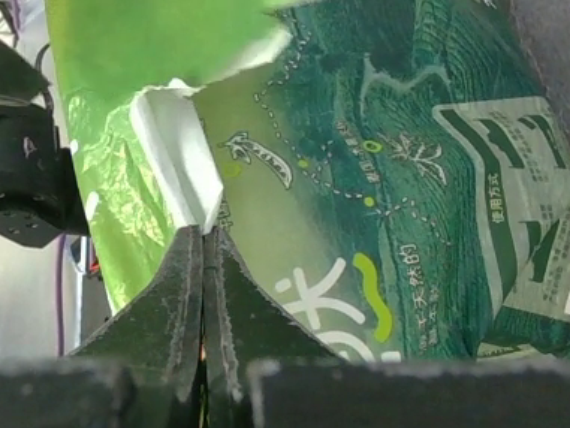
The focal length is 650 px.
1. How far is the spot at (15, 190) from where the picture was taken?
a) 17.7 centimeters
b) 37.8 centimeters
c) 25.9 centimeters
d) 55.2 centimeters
b) 37.8 centimeters
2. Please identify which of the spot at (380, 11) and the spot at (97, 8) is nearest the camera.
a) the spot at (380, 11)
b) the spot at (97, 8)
b) the spot at (97, 8)
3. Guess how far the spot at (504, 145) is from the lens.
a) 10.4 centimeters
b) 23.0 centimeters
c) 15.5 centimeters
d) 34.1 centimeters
b) 23.0 centimeters
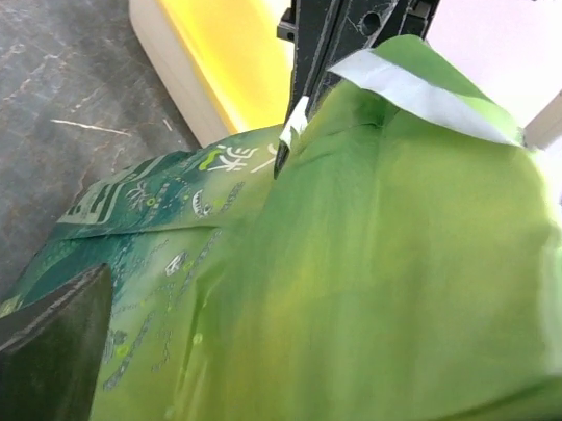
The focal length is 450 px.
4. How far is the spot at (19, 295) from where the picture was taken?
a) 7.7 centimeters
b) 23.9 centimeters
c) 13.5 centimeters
b) 23.9 centimeters
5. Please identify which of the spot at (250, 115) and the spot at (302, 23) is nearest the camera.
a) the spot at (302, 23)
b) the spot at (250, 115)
a) the spot at (302, 23)
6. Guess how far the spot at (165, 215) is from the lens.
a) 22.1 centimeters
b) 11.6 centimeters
a) 22.1 centimeters
